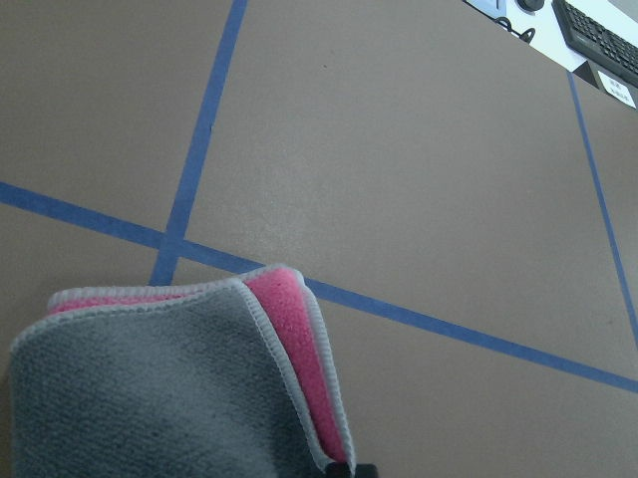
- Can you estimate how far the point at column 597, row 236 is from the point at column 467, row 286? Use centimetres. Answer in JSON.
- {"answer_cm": 19.7}
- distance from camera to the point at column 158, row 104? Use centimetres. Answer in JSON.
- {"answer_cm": 26.9}
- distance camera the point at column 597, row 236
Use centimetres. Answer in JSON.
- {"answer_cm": 43.6}
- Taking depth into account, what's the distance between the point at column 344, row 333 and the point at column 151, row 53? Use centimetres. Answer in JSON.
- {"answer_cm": 20.5}
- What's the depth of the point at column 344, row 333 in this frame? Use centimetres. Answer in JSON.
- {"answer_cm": 26.3}
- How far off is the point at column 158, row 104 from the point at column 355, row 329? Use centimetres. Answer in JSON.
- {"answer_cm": 17.4}
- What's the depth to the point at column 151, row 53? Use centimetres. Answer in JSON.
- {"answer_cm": 28.2}
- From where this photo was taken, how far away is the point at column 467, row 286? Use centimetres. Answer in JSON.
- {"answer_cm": 32.5}
